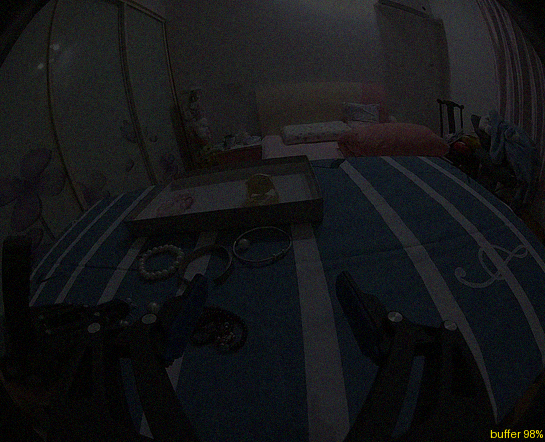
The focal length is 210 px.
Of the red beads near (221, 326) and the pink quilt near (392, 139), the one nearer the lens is the red beads.
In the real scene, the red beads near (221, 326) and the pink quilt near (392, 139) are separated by 50.1 inches, point to point.
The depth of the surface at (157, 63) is 55.9 inches.
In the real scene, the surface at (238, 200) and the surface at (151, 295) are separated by 8.6 inches, point to point.
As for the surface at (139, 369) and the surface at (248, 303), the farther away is the surface at (248, 303).
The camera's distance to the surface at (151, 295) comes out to 8.0 inches.
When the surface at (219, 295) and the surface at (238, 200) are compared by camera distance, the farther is the surface at (238, 200).
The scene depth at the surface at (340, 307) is 6.6 inches.
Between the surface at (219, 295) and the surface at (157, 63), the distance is 91.7 inches.
